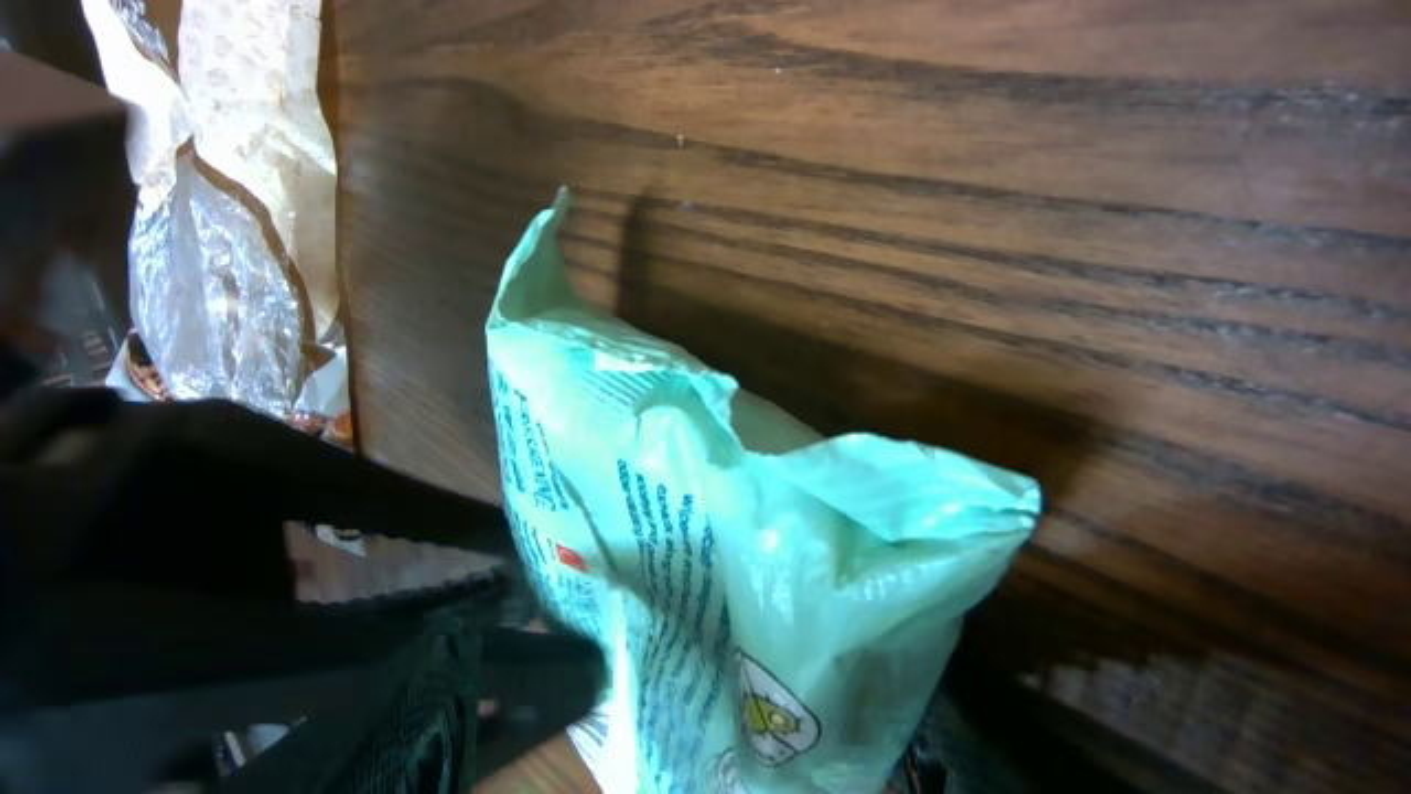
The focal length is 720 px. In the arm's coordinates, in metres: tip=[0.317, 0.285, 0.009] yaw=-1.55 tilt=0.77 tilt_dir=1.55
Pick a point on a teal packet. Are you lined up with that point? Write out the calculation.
Teal packet: at (766, 559)
Spot straight below the gripper: (698, 656)
Error right in the image ≈ 0.013 m
Error up in the image ≈ 0.023 m
Image right, in the arm's axes = (cos(yaw), sin(yaw)) = (cos(-1.55), sin(-1.55)) = (0.021, -1.000)
Image up, in the arm's axes = (-sin(yaw), cos(yaw)) = (1.000, 0.021)
Move = error right · image right + error up · image up = 0.013 · (0.021, -1.000) + 0.023 · (1.000, 0.021) = (0.023, -0.013) m
Target = tip + move = (0.317, 0.285) + (0.023, -0.013) = (0.340, 0.272) m
Length of the move = √(0.023² + (-0.013)²) = 0.026 m
Lined up (within 0.02 m)? 0.026 ≥ 0.02, so no
